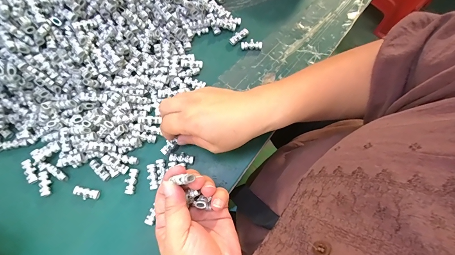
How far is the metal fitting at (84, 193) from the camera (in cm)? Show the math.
Edge pixels: (72, 191), (99, 196)
True size ~ 3.3 cm
Apparent size = sqrt((99 - 72)**2 + (196 - 191)**2) = 27 px
Focal length ~ 250 px
Distance from the camera = focal length * true size / apparent size = 250 * 3.3 / 27 = 30.6 cm
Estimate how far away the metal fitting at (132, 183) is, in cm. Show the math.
Edge pixels: (133, 168), (128, 194)
True size ~ 3.2 cm
Apparent size = sqrt((133 - 128)**2 + (194 - 168)**2) = 26 px
Distance from the camera = focal length * true size / apparent size = 250 * 3.2 / 26 = 30.8 cm
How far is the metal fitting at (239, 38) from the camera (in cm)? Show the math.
Edge pixels: (229, 43), (247, 29)
True size ~ 3.2 cm
Apparent size = sqrt((247 - 229)**2 + (43 - 29)**2) = 23 px
Distance from the camera = focal length * true size / apparent size = 250 * 3.2 / 23 = 34.8 cm
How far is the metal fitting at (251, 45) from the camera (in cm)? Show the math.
Edge pixels: (240, 44), (262, 44)
True size ~ 3.2 cm
Apparent size = 262 - 240 = 22 px
Distance from the camera = focal length * true size / apparent size = 250 * 3.2 / 22 = 36.4 cm
